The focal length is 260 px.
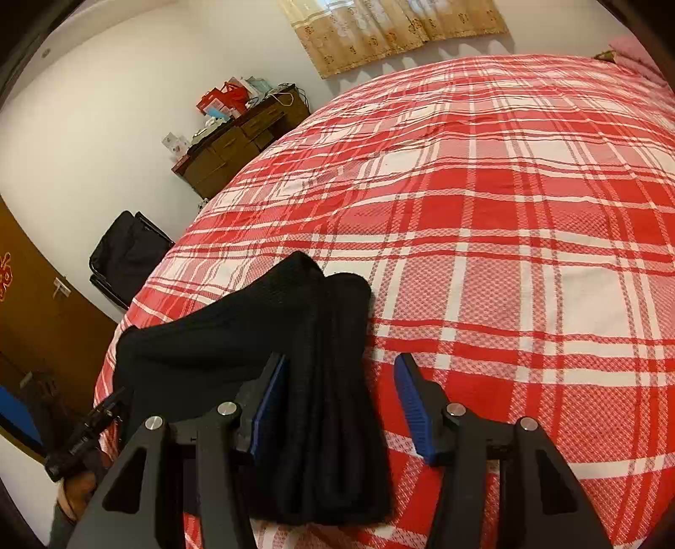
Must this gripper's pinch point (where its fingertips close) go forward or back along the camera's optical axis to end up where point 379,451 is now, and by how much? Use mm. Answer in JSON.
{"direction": "back", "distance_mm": 34}

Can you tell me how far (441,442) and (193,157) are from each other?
1970mm

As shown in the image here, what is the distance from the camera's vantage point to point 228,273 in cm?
26.6

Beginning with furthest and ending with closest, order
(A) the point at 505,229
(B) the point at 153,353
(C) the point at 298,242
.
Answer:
1. (C) the point at 298,242
2. (B) the point at 153,353
3. (A) the point at 505,229

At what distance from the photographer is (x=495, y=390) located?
0.088 meters

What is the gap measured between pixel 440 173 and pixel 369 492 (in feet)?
0.736

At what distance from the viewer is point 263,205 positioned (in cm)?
34.1

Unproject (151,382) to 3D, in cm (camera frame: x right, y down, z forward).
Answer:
(-14.8, 7.2, 15.6)

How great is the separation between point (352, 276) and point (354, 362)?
5.4cm

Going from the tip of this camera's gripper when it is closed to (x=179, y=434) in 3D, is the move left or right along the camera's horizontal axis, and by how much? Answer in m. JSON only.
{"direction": "left", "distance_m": 0.053}

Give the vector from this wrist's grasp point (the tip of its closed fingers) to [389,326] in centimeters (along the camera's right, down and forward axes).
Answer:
(2.5, -1.8, 0.5)

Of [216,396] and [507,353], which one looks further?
[216,396]

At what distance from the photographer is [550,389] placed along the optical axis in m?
0.074

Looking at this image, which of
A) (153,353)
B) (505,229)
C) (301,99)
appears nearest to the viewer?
(505,229)

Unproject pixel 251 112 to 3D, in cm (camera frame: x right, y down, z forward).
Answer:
(-66.6, -134.4, 153.2)

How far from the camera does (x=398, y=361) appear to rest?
0.355 ft

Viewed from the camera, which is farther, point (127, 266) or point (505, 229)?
point (127, 266)

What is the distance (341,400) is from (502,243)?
12.2cm

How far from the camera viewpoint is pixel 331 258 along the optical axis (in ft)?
0.638

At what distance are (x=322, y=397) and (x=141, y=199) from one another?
7.000ft

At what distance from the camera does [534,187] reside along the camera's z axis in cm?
13.5

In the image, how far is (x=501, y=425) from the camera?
6.5cm

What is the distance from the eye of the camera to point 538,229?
117mm

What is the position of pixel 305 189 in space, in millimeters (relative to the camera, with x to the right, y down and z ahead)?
(-42, -126, 305)

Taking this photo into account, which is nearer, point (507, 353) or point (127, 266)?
point (507, 353)

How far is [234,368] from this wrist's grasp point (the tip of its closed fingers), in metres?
0.068
